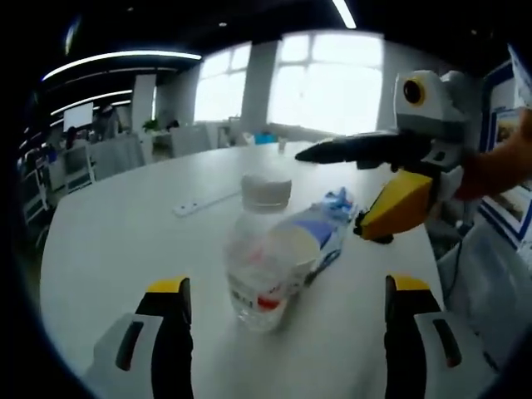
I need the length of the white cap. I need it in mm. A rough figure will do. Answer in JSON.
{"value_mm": 31}

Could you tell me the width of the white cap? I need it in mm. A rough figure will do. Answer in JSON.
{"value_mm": 17}

